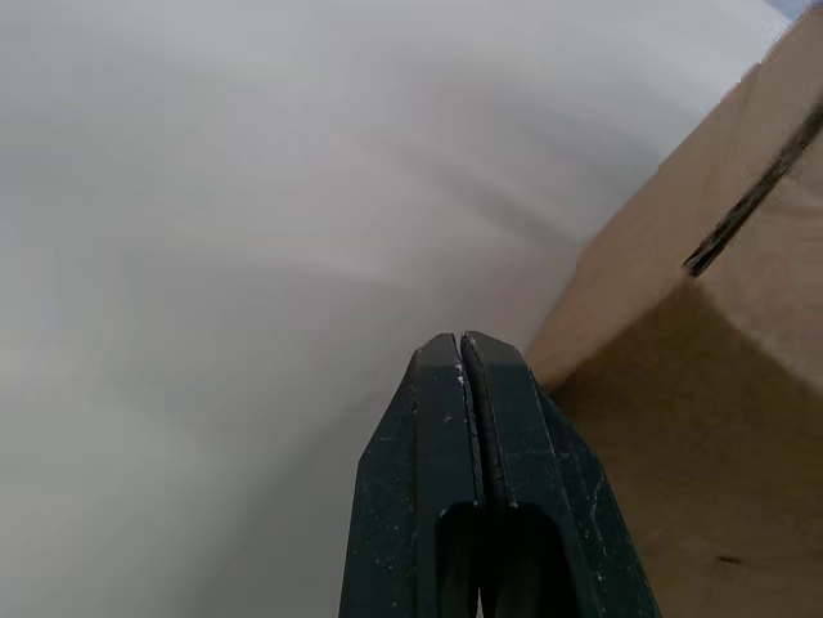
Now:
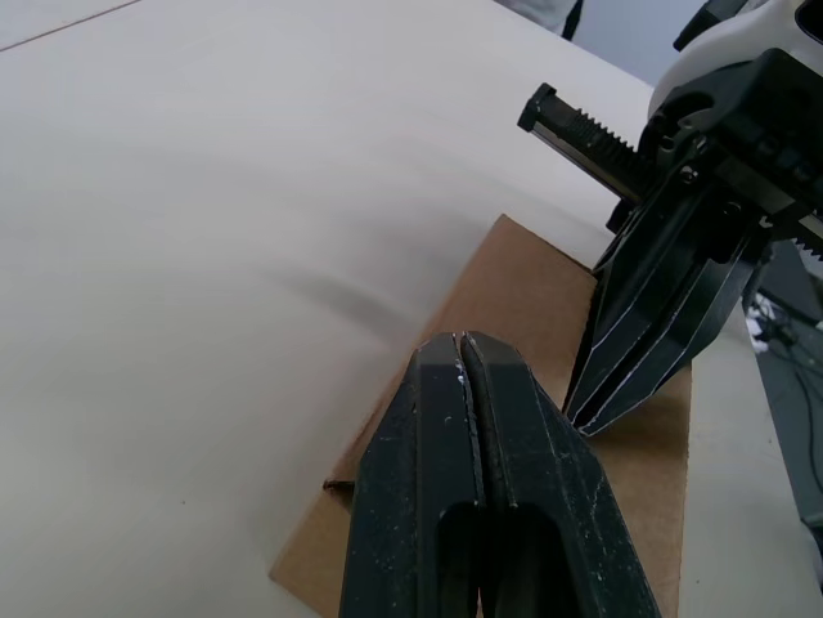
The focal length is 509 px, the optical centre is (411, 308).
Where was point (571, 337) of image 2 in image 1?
moved
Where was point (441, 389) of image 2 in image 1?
on the gripper
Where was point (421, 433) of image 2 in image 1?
on the gripper
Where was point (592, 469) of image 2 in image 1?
on the gripper
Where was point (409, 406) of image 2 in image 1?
on the gripper
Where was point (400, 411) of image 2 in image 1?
on the gripper
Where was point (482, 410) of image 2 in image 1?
on the gripper
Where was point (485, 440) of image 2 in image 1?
on the gripper
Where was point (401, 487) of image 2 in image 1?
on the gripper
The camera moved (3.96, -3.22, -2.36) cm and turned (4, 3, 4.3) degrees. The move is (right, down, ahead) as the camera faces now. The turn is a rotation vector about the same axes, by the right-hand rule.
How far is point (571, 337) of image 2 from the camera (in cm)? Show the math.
In image 1: it moved, so can't triangulate
Depth by eye ≈ 11.3 cm
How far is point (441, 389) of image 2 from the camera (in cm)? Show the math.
In image 1: it moves with the camera, so can't triangulate
Depth by eye ≈ 7.1 cm
